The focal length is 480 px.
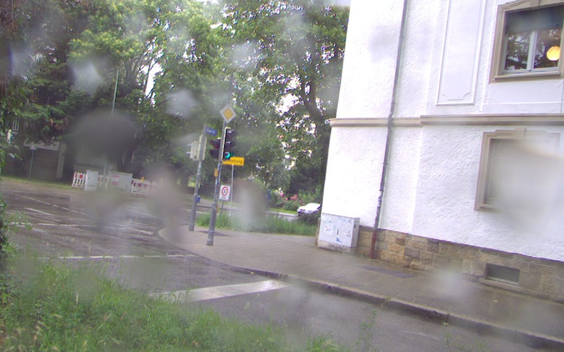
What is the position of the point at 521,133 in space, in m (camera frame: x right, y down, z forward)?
(5.38, -0.93, 11.75)

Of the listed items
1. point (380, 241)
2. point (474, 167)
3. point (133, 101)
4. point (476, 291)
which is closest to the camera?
point (476, 291)

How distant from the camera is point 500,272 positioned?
1184 cm

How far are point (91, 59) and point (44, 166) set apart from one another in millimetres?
19391

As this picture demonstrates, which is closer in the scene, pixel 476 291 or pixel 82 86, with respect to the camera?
pixel 476 291

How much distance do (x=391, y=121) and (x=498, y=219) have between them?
3.77 metres

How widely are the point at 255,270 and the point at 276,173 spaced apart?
54.5m

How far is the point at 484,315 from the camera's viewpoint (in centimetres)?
841

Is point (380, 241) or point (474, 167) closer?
point (474, 167)

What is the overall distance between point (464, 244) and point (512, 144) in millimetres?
2516

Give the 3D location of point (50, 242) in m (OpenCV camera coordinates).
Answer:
(-4.59, 1.27, 8.93)

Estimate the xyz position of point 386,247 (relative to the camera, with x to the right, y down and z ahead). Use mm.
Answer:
(2821, 1910, 13738)

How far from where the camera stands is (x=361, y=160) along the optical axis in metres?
14.6

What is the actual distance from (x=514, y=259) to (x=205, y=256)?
6.96m

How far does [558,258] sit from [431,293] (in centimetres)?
325

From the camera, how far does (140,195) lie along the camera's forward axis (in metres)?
33.3

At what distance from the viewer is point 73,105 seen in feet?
99.9

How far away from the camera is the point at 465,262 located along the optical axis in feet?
39.8

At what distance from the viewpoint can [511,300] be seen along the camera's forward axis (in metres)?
10.4

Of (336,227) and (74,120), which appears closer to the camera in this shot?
(336,227)

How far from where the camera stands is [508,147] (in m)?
12.5

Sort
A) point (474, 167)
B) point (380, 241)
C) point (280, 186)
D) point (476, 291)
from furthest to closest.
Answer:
point (280, 186)
point (380, 241)
point (474, 167)
point (476, 291)

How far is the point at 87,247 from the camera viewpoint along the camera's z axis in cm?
928
